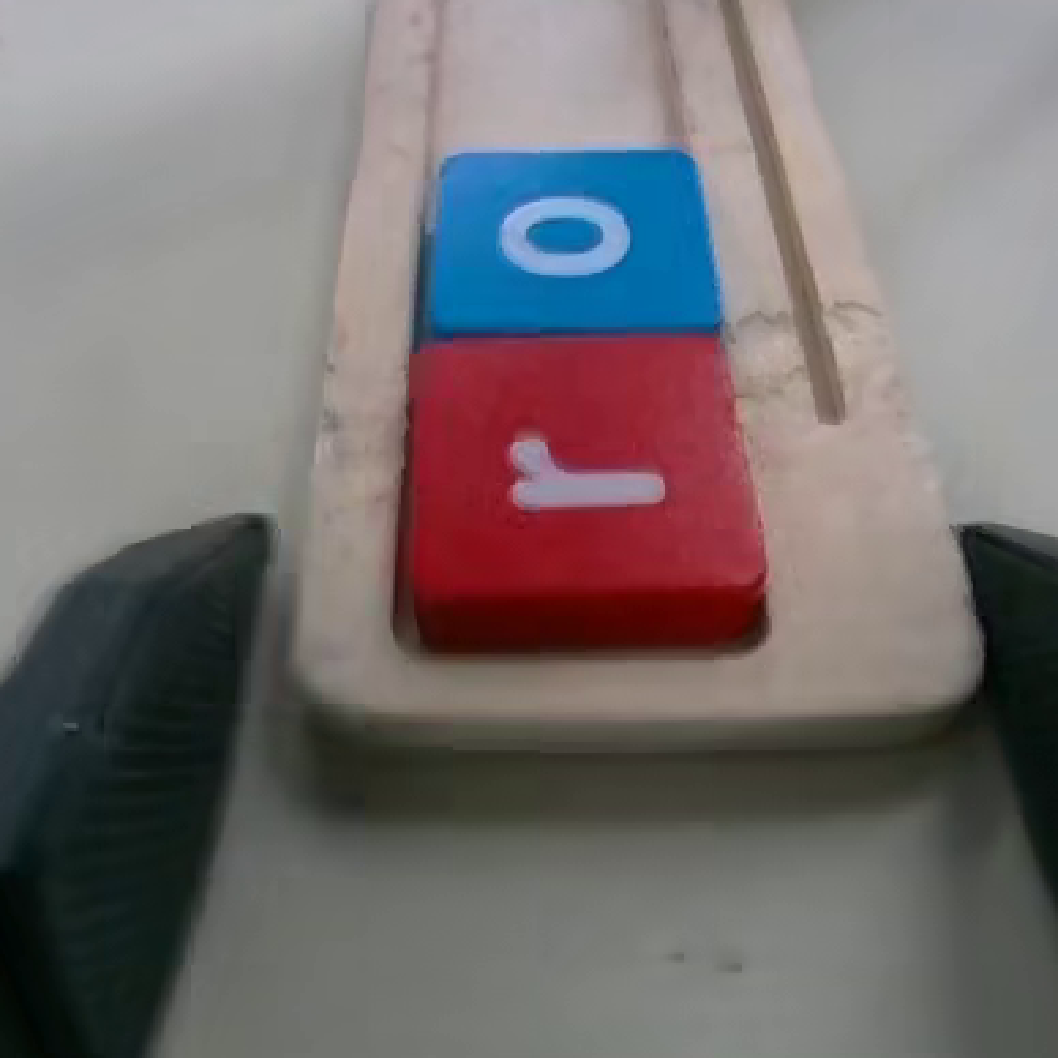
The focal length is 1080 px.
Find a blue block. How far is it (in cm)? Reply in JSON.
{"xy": [579, 241], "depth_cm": 11.9}
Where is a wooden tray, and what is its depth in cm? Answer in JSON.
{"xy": [573, 1], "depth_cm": 17.3}
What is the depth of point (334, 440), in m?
0.108
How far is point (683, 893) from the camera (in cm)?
9.3
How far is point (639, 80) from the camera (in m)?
0.158
